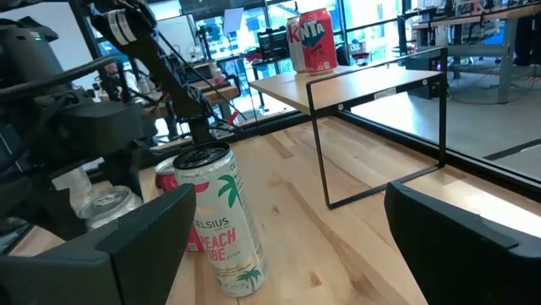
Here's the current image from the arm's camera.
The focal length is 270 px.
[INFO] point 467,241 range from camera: 6.8 centimeters
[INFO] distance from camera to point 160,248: 7.6 centimeters
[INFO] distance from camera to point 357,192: 41.2 centimeters
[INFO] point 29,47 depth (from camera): 23.3 centimeters
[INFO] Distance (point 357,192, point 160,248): 37.5 centimeters
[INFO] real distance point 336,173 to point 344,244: 17.4 centimeters
